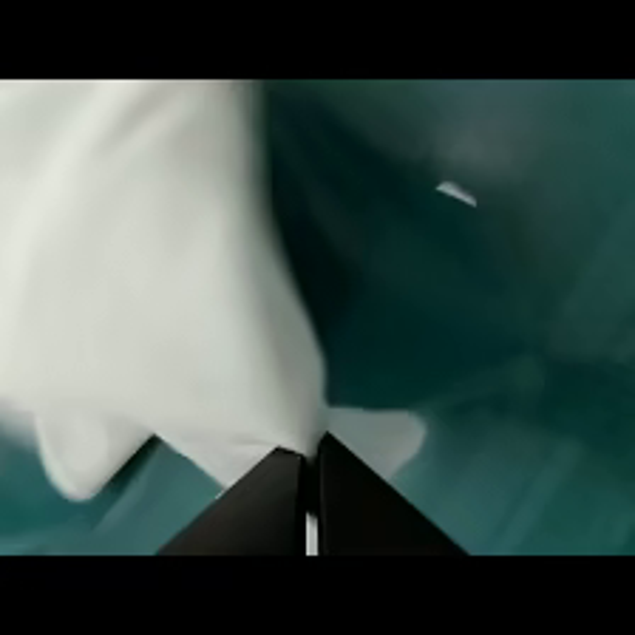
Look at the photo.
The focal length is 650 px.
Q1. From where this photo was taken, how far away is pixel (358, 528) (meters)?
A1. 0.112

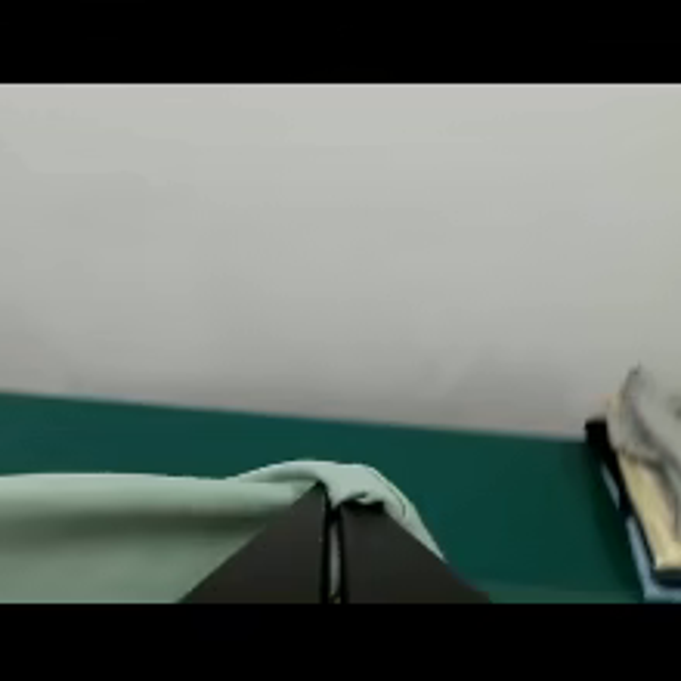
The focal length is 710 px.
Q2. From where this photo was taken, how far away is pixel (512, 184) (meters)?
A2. 0.951

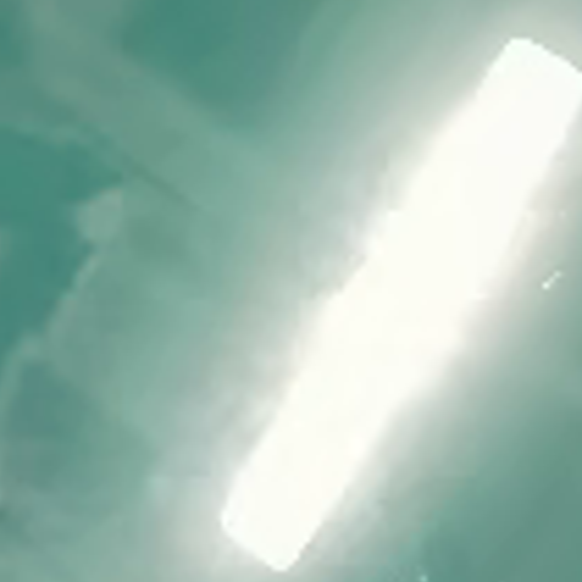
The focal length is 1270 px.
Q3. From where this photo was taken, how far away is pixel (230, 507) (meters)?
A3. 0.531

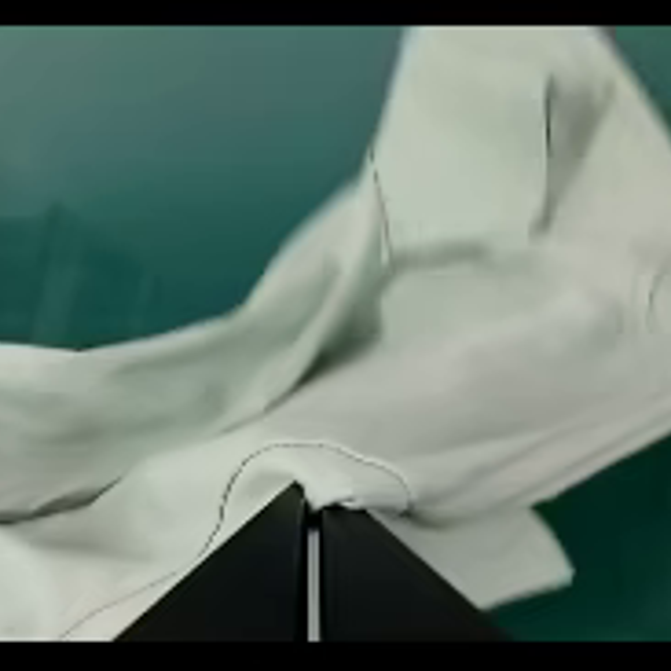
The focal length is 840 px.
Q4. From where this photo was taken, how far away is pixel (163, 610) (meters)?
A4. 0.108

